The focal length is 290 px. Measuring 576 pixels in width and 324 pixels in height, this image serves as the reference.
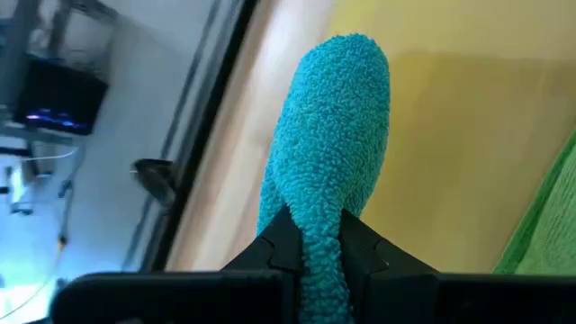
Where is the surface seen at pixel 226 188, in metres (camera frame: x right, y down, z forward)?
(-0.061, 0.023, 0.278)

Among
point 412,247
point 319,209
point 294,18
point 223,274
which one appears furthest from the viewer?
point 294,18

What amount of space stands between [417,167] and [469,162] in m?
0.03

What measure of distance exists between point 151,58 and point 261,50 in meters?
1.94

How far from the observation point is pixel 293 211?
88 millimetres

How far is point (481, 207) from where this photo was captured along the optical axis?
0.530 feet

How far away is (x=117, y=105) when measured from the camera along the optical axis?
2062 mm

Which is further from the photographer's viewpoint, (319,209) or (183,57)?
(183,57)

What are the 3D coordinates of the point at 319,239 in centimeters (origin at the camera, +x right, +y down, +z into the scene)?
(0.8, 2.0, 7.8)

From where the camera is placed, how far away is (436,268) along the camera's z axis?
0.557 feet

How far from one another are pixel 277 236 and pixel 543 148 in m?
0.16

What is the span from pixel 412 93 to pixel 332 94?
0.359ft

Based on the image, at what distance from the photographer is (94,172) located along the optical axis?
2.12 meters

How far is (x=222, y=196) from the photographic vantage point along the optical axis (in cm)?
27.9

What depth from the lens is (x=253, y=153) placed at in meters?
0.26

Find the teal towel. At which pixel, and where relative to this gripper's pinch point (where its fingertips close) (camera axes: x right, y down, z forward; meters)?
(333, 135), offset (0.004, -0.029, -0.011)

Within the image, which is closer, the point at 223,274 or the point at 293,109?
the point at 223,274

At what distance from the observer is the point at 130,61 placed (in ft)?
6.73
